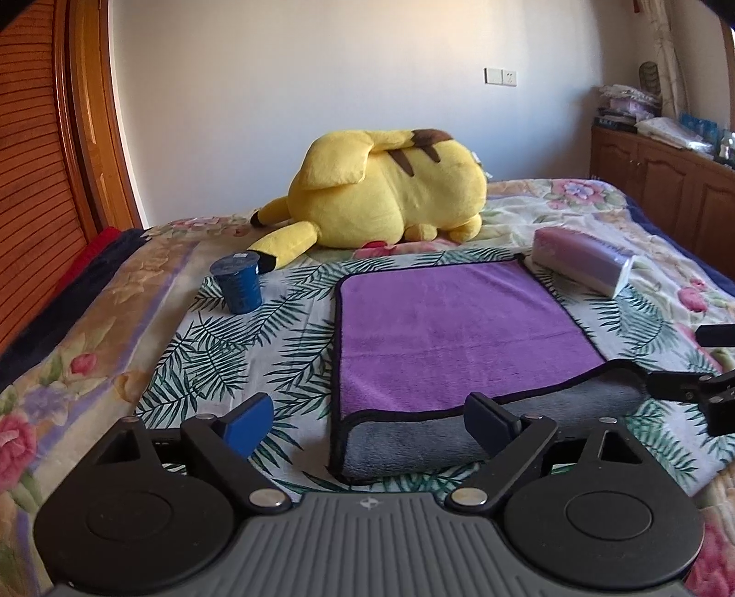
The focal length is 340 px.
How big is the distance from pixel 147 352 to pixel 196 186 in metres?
1.38

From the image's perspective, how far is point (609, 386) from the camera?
0.792ft

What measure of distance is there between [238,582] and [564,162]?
1.97 meters

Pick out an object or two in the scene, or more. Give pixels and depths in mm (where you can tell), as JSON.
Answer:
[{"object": "purple towel", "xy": [455, 326], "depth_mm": 362}, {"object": "purple tissue pack", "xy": [584, 266], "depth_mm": 412}, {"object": "yellow plush toy", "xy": [386, 193], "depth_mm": 568}, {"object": "cabinet", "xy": [666, 183]}, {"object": "blue cup", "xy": [239, 284], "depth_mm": 395}, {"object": "wooden wardrobe", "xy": [42, 183]}]

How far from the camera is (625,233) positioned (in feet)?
2.06

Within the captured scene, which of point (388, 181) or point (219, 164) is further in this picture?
point (219, 164)

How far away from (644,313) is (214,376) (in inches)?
21.35

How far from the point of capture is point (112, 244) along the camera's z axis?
1.976 feet

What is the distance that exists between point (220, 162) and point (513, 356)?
1.57m

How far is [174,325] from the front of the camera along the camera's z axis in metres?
0.43

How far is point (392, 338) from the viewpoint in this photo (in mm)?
353

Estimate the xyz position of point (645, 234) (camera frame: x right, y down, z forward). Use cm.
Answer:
(67.8, -20.6, 62.3)

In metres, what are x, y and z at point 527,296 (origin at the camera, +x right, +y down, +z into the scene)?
(0.195, -0.027, 0.396)

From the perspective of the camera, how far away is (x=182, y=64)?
1063 mm

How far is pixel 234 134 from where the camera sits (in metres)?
1.32

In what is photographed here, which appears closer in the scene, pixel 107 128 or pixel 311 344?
pixel 311 344

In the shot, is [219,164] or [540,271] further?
[219,164]

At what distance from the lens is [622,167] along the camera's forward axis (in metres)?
1.20
